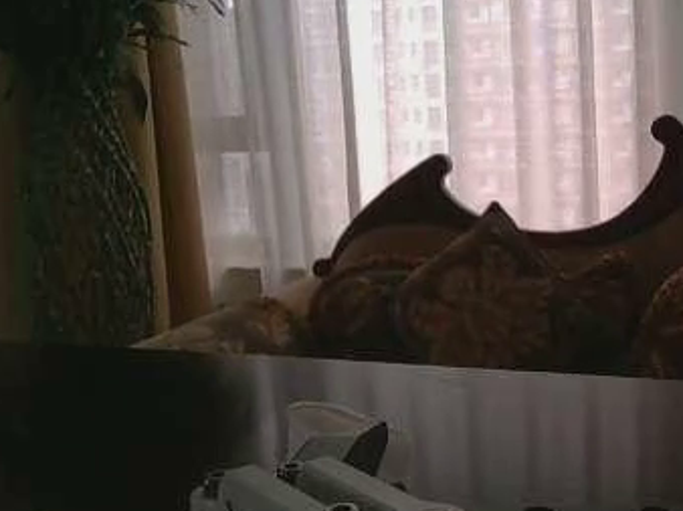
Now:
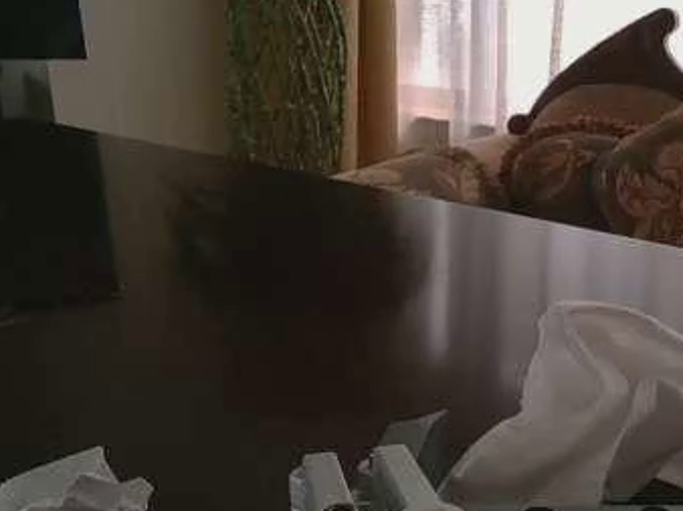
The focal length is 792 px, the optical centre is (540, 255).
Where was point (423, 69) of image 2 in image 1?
[229, 222]
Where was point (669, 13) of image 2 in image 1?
[442, 158]
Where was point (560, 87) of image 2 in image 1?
[355, 231]
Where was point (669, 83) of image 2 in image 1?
[449, 219]
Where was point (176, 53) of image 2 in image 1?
out of view
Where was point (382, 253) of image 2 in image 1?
[194, 395]
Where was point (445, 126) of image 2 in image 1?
[257, 273]
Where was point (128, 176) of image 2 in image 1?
out of view
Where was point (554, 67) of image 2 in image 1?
[351, 212]
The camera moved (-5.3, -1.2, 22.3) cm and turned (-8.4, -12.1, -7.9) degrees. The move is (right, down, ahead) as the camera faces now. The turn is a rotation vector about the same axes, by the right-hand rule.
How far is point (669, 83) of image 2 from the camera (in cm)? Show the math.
Match in image 1: (449, 219)
Lens distortion: small
With the camera's turn undone = (449, 219) rotated by (8.4, 12.1, 7.9) degrees = (631, 100)
Disparity in x = 631 - 669 = -38 px
Pixels from centre = 631 - 540 = 91 px
Depth = (focal length · move right - pixels from centre · move ahead) / disparity = (792 · (-5.3) - 91 · 22.3) / (-38) = (-4197.6 - 2029.3) / (-38) = -6226.9 / (-38) = 163.9 cm
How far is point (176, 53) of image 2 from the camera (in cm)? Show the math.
Match in image 1: out of view, so can't triangulate
Estimated depth ≈ 256.8 cm
